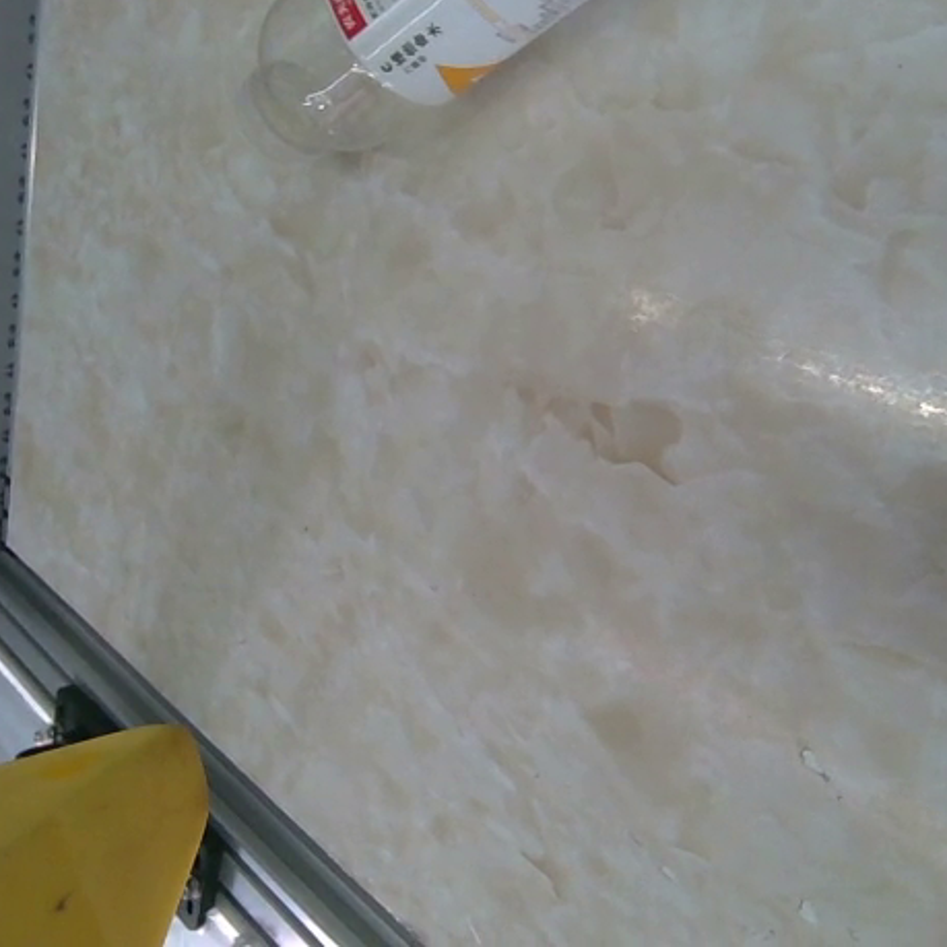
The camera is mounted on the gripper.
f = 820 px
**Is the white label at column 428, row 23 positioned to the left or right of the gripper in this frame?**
left

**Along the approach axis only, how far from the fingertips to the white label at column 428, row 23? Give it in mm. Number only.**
241

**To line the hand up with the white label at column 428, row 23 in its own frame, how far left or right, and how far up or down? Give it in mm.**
56 left / 87 up

